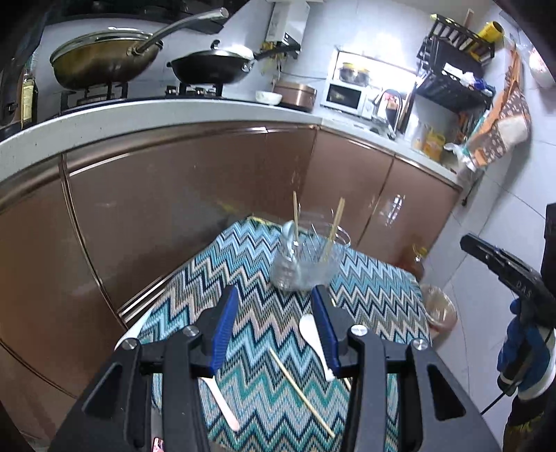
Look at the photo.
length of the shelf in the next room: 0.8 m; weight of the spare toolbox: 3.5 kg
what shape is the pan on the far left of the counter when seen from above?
the pan is round.
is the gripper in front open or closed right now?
the gripper is open.
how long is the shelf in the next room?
0.8 m
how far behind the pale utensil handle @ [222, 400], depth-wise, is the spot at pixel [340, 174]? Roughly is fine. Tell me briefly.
92 cm behind.
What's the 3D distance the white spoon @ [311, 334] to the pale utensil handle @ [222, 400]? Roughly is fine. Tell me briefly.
It comes to 20 cm.
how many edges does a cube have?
twelve edges
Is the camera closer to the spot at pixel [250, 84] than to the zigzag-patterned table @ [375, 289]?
No.
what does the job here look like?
it looks like utensils are being sorted into a holder.
